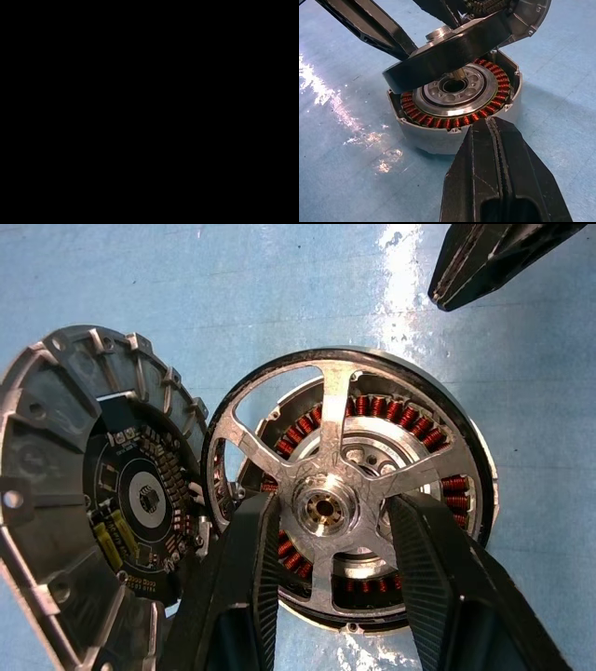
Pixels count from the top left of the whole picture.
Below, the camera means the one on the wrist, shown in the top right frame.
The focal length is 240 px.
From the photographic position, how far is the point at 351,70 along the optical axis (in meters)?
0.27

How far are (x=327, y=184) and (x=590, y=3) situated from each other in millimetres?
378

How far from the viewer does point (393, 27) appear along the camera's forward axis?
0.428ft

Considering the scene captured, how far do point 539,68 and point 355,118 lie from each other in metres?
0.18

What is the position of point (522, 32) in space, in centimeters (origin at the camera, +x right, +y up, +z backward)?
(5.5, 5.8, -16.6)

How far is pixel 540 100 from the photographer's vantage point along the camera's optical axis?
203 mm

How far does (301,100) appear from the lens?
0.832 feet

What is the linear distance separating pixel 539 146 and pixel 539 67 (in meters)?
0.10

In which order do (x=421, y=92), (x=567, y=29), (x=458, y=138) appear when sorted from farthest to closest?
1. (x=567, y=29)
2. (x=421, y=92)
3. (x=458, y=138)

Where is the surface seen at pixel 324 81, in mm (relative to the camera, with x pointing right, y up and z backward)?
(-138, 34, -271)

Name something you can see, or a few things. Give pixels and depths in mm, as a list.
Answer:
- spoked rotor [453, 54]: 114 mm

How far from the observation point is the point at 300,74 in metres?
0.29

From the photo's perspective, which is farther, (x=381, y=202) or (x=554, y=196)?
(x=381, y=202)

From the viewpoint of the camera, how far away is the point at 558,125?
18.3 centimetres

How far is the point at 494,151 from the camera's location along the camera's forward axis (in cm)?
7.3

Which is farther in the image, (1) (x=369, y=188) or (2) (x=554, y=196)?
(1) (x=369, y=188)

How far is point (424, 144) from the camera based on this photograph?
161mm

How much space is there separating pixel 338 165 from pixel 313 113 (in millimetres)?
77
